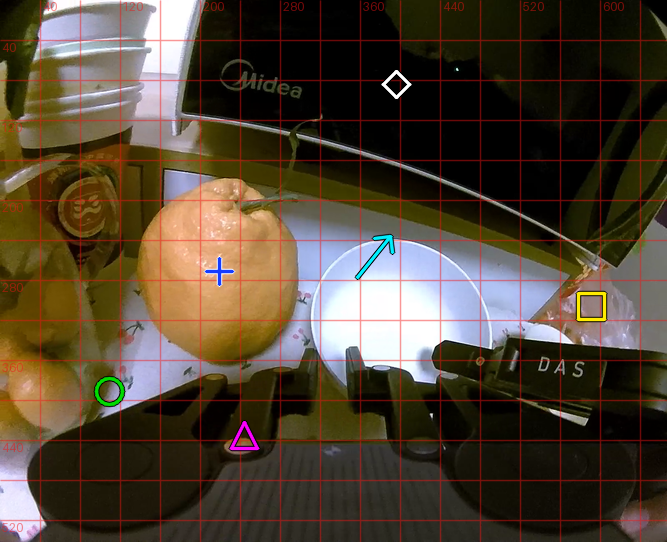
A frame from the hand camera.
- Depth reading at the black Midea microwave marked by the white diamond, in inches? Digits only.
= 4.7
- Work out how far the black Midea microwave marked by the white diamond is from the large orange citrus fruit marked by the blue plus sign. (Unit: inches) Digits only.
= 4.6
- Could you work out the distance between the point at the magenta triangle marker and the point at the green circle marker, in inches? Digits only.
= 4.6
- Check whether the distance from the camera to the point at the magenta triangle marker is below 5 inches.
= yes
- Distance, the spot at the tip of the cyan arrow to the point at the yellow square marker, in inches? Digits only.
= 18.3
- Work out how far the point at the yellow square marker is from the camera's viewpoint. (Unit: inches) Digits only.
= 16.2
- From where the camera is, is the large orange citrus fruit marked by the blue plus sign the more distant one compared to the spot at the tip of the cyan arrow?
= no
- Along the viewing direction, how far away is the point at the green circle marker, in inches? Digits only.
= 4.9
